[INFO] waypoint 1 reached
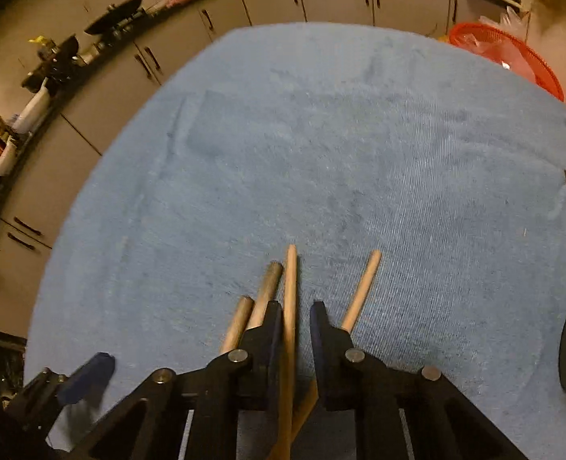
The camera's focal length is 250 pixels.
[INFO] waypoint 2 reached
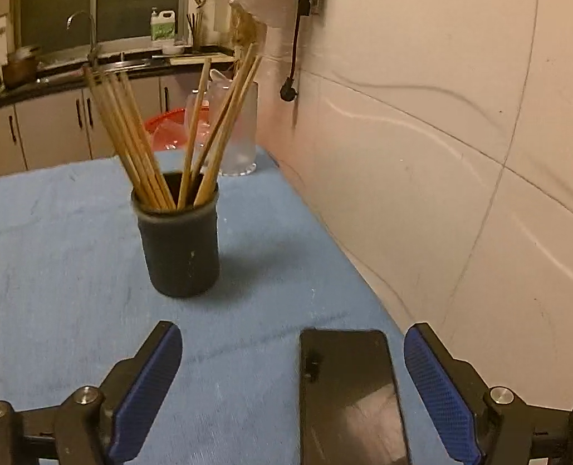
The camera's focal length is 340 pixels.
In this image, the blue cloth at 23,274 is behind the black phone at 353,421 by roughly 3.8 inches.
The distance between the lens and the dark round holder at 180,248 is 11.3 inches.
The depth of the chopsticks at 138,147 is 11.4 inches.
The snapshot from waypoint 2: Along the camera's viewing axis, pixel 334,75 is 22.1 inches out.
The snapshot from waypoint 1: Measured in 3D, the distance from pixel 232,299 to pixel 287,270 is 1.4 inches.
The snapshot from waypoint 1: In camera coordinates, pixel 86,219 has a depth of 7.8 inches.
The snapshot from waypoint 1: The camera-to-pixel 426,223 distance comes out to 5.0 inches.
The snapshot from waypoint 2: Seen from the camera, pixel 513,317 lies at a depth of 10.9 inches.
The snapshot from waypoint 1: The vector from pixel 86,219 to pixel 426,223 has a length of 11.6 inches.
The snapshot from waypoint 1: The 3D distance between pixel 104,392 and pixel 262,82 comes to 12.2 inches.
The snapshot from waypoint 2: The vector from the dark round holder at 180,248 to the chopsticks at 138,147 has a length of 4.1 inches.
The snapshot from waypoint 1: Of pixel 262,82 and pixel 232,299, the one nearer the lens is pixel 232,299.
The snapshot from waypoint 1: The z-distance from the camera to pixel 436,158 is 5.7 inches.
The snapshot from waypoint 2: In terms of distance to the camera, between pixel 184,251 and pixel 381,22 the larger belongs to pixel 381,22.
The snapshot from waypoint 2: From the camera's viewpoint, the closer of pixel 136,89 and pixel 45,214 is pixel 45,214.
